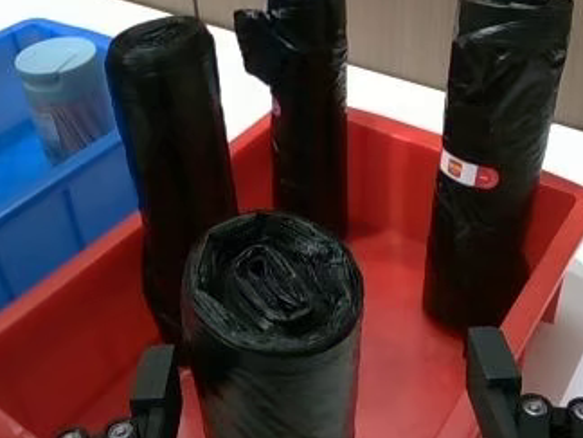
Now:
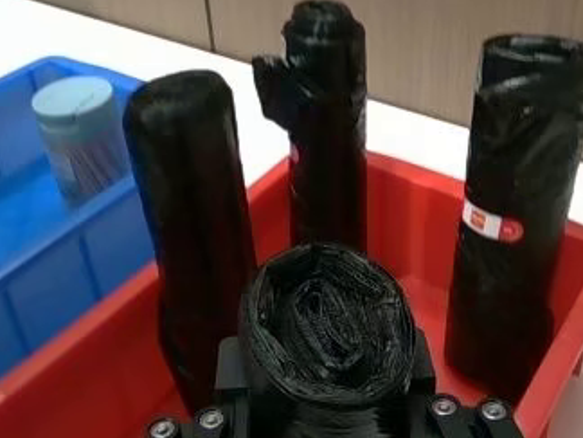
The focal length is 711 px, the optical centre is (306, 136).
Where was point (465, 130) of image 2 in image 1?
[444, 86]
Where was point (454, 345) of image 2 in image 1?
[431, 294]
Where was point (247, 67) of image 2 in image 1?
[231, 34]
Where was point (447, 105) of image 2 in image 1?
[429, 70]
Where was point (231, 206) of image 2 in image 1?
[213, 150]
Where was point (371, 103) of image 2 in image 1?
[354, 67]
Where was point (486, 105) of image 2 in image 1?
[463, 52]
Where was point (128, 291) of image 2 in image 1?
[111, 239]
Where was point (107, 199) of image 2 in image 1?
[89, 154]
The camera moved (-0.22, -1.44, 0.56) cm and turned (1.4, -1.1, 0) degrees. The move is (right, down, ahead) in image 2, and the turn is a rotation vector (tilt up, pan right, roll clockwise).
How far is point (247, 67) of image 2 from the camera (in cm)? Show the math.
In image 1: (231, 34)
Lens distortion: small
Corrected for the turn = (231, 34) rotated by (-1.4, 1.1, 0) degrees = (245, 52)
Disparity in y = 52 - 67 = -15 px
Pixels from centre = 52 - 136 = -84 px
Depth = (focal length * move down - pixels from centre * move ahead) / disparity = (711 * (-1.44) - (-84) * 0.56) / (-15) = (-1023.84 - (-47.04)) / (-15) = -976.8 / (-15) = 65.1 cm
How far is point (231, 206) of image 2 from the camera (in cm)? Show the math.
In image 1: (213, 150)
Lens distortion: small
Corrected for the turn = (213, 150) rotated by (-1.4, 1.1, 0) degrees = (227, 167)
Disparity in y = 167 - 206 = -39 px
Pixels from centre = 167 - 136 = 31 px
Depth = (focal length * move down - pixels from centre * move ahead) / disparity = (711 * (-1.44) - 31 * 0.56) / (-39) = (-1023.84 - 17.36) / (-39) = -1041.2 / (-39) = 26.7 cm
